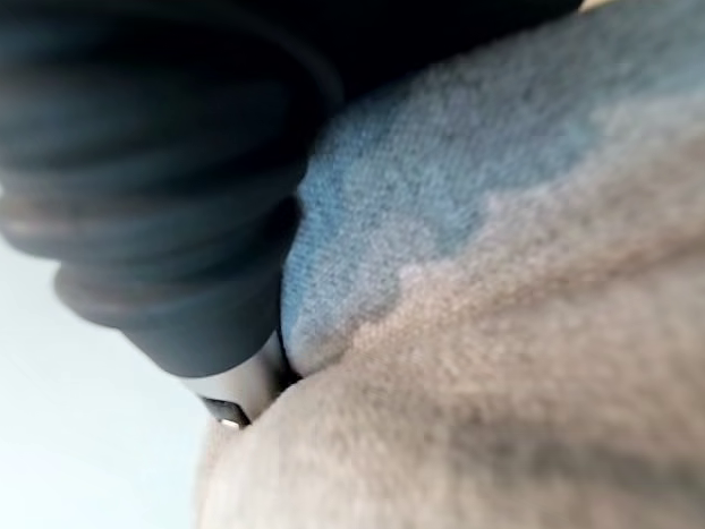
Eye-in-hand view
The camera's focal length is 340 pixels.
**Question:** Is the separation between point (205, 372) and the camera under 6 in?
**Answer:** yes

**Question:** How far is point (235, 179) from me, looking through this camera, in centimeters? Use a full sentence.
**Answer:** The distance from the camera to point (235, 179) is 4.6 cm.

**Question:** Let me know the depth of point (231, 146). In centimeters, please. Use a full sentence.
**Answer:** Point (231, 146) has a depth from the camera of 4.5 cm.

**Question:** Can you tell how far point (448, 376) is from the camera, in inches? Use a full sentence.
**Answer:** Measured from the camera, point (448, 376) is 1.8 in away.

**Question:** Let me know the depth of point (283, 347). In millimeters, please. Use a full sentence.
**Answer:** The estimated depth of point (283, 347) from the camera is 75 mm.

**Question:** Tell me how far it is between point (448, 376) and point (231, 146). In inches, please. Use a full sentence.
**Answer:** The Euclidean distance from point (448, 376) to point (231, 146) measures 1.6 in.

